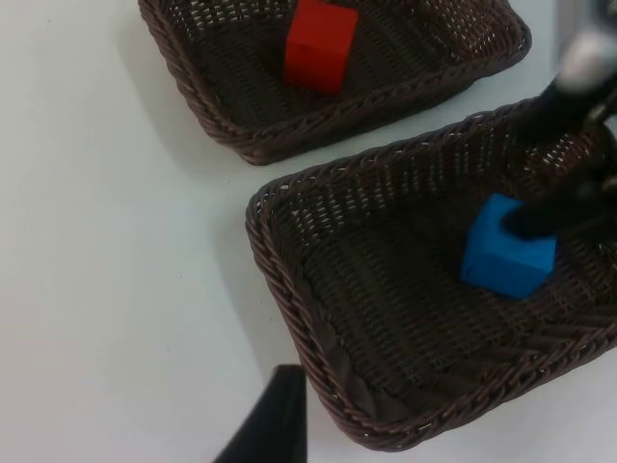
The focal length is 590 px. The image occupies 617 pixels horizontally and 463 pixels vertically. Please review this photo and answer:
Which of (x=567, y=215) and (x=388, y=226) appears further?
(x=388, y=226)

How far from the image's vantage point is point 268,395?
0.328ft

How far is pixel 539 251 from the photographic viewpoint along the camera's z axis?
0.403 m

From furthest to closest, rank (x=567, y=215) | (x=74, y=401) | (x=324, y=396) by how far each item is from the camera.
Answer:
(x=74, y=401) → (x=324, y=396) → (x=567, y=215)

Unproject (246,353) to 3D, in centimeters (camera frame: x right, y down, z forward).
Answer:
(-4.6, 7.7, 41.3)

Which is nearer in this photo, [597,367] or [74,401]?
[74,401]

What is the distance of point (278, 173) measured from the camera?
48.7 cm

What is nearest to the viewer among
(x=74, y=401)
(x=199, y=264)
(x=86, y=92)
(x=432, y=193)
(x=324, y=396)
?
(x=324, y=396)

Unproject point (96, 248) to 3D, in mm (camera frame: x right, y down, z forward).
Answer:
(-159, 4, 439)

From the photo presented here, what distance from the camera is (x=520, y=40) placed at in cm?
49.4

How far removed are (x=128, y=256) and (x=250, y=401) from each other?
141mm

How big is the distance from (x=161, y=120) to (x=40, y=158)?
3.94 inches

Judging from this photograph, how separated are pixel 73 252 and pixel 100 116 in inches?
5.04

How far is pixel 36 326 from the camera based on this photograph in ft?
1.336

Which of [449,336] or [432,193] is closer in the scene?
[449,336]

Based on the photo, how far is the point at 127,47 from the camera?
53.7 centimetres

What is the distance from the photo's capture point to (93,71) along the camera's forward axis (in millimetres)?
519

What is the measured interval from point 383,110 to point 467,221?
11.0 centimetres

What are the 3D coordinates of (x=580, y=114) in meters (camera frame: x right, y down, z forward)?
(0.161, -0.077, 0.358)

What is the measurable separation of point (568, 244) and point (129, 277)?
1.106 feet

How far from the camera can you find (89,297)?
42.1cm

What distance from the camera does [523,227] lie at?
38.9 centimetres

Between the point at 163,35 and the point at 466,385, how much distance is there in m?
0.333
